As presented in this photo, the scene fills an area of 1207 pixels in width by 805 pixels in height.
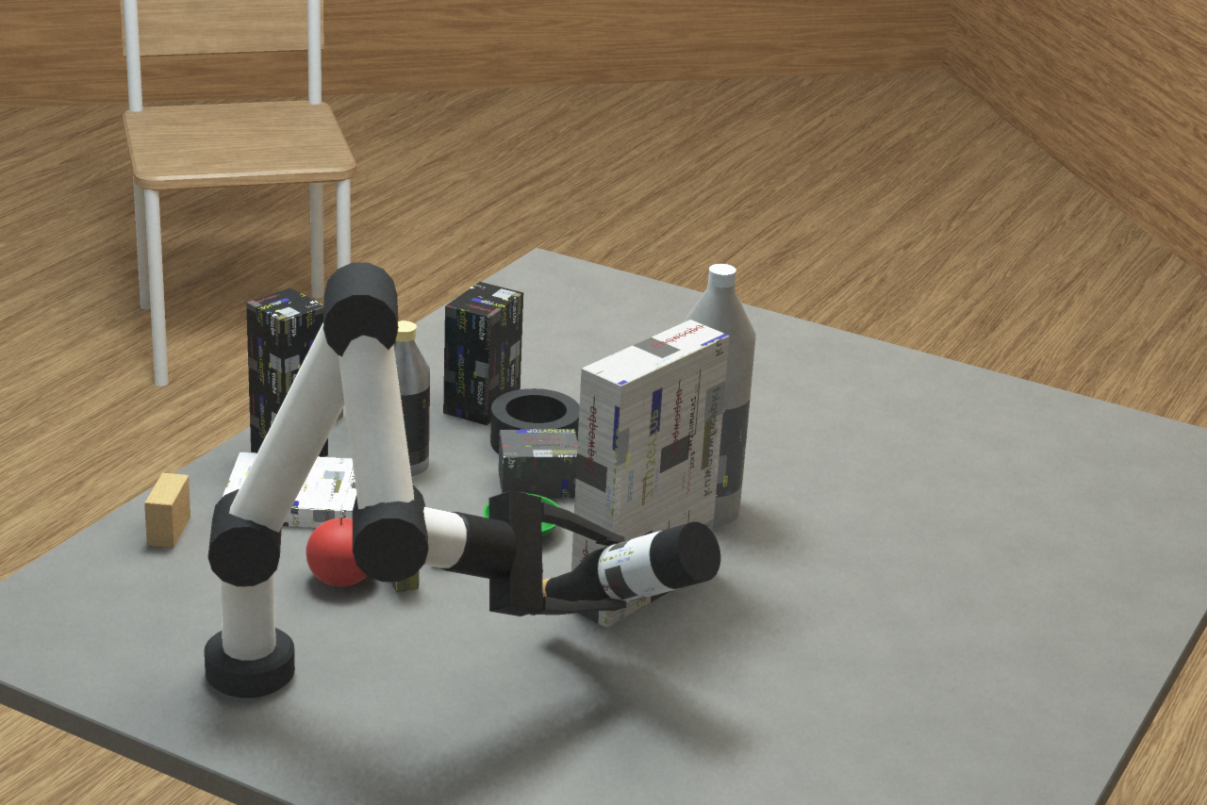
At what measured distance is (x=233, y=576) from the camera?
6.747 ft

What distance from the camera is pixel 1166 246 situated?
5261 mm

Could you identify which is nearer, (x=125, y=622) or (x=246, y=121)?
(x=125, y=622)

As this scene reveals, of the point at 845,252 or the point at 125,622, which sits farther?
the point at 845,252

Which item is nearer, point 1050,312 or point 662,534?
point 662,534

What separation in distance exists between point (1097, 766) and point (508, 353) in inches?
37.12

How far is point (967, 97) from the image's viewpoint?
6231 mm

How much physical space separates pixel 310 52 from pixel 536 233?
2.859ft

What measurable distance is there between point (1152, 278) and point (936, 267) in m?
0.524

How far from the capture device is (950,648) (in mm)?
2262

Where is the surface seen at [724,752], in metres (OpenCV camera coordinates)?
(0.120, 0.346, 2.077)

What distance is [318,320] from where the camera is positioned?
8.133 feet

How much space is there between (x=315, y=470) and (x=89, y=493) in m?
1.569

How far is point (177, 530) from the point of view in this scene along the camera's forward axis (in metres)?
2.373

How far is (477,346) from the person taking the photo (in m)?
2.619

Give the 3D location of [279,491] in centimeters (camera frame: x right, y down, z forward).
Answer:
(-31.3, 8.6, 203.2)

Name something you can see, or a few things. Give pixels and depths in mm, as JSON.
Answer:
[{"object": "box", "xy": [167, 510], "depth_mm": 2342}]

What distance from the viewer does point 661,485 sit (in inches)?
88.50
